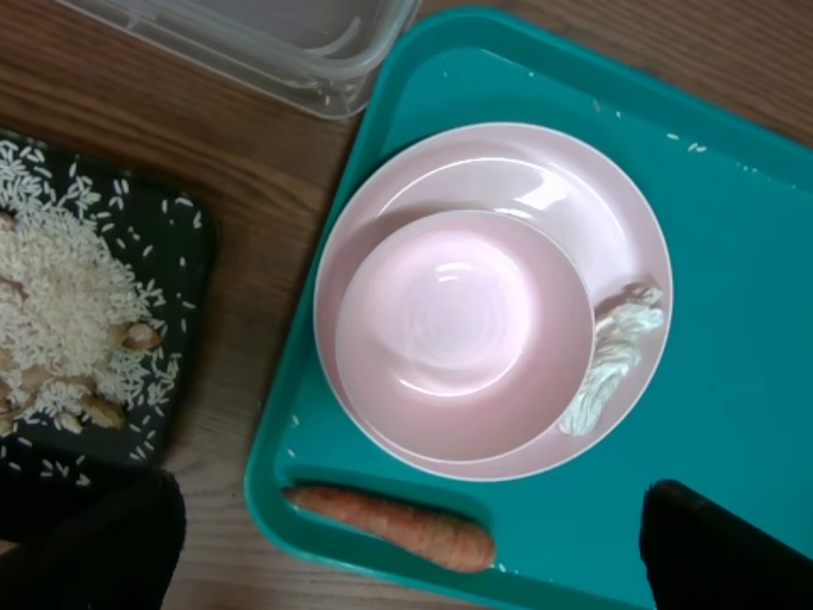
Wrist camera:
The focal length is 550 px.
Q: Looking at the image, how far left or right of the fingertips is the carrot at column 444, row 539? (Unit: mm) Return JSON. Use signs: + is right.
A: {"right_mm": 17}
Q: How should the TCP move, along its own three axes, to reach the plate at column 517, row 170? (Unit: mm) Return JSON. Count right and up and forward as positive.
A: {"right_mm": 52, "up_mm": 12, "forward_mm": 207}
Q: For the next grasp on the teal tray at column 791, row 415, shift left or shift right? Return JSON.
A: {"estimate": "right"}
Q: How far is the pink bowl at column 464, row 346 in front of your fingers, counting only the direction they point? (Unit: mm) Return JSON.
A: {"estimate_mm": 185}
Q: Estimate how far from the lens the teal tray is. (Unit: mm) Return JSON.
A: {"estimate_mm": 335}
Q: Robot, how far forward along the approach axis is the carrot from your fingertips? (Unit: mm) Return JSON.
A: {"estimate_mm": 145}
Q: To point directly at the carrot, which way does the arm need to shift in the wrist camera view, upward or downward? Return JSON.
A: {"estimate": "down"}
